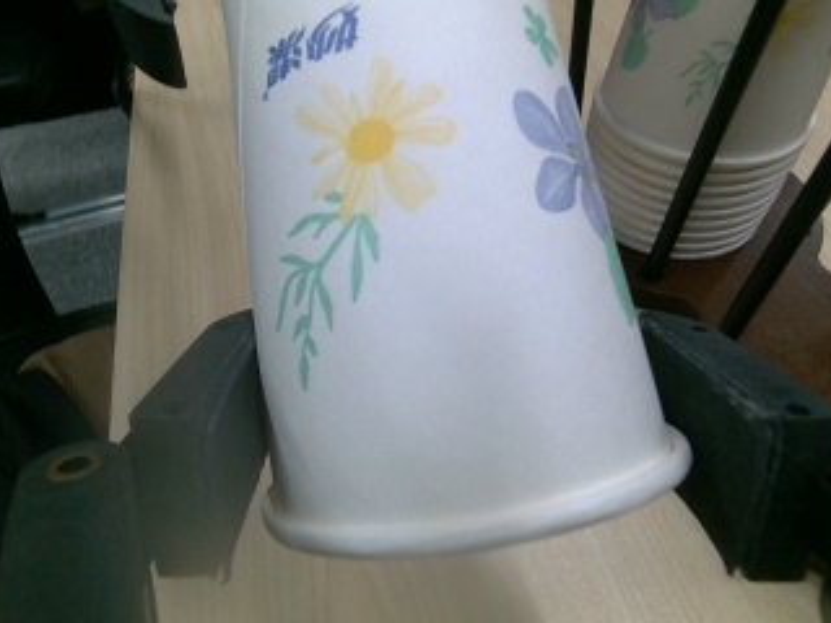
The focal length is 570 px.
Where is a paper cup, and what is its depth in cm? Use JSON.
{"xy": [471, 434], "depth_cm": 5.3}
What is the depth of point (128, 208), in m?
0.271
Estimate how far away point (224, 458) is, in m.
0.063
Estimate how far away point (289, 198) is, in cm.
6.3
